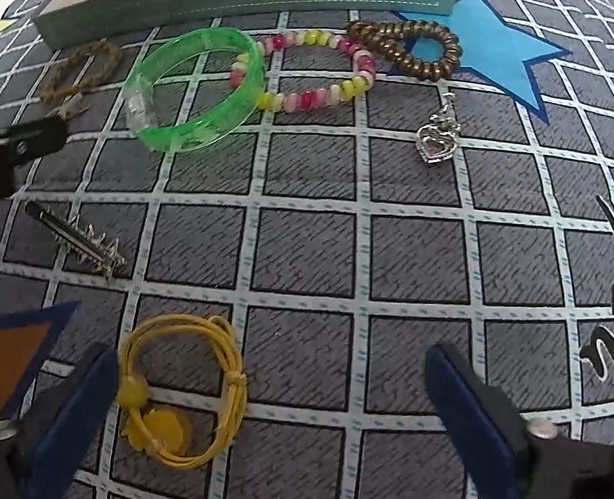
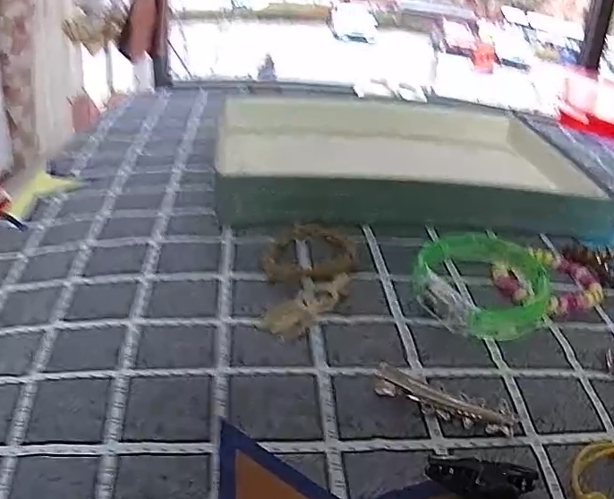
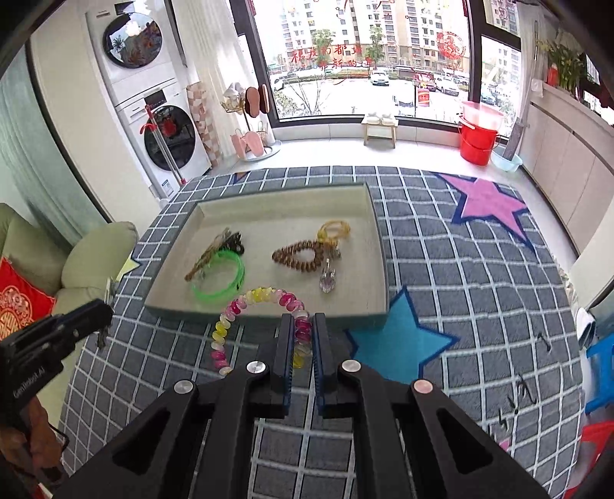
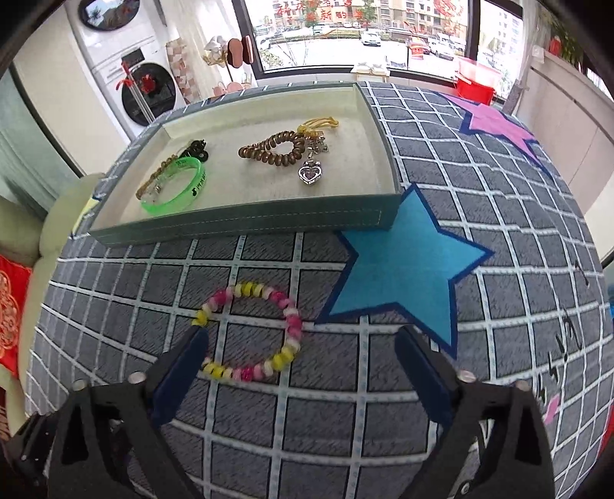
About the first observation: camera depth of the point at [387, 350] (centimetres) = 13
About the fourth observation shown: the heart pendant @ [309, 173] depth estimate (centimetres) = 19
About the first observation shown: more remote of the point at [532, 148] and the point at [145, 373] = point at [532, 148]
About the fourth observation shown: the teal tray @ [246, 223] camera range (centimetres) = 16
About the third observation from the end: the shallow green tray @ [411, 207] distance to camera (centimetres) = 35
